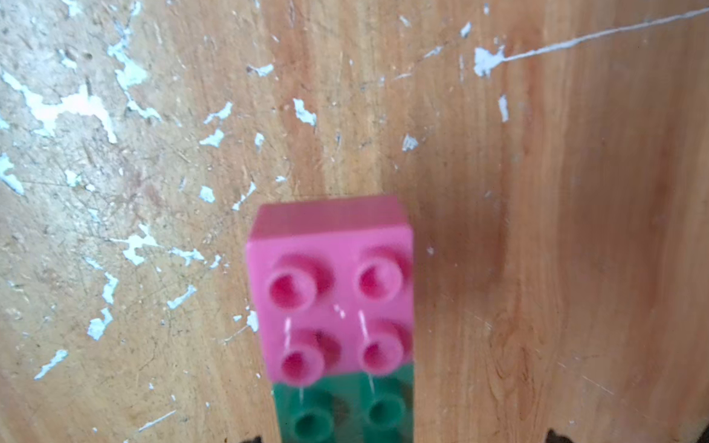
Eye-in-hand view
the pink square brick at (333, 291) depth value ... 0.081 meters
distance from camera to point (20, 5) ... 0.145 meters
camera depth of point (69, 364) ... 0.194 meters
